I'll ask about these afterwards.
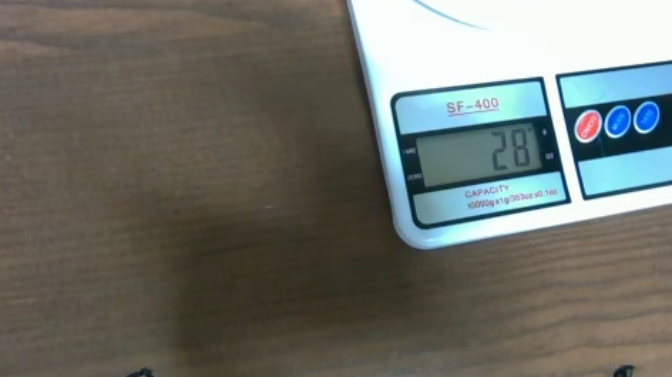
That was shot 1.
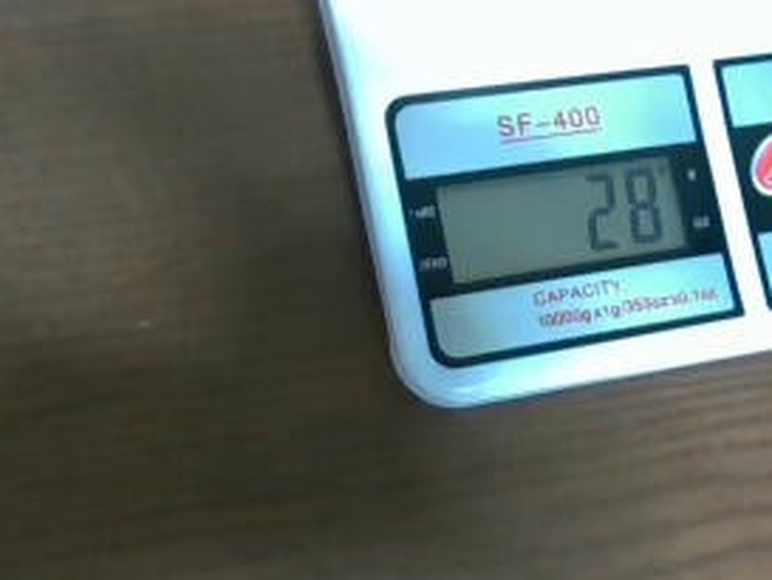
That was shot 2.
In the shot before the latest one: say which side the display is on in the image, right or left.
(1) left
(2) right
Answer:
(2) right
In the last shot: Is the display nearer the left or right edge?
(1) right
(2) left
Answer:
(1) right
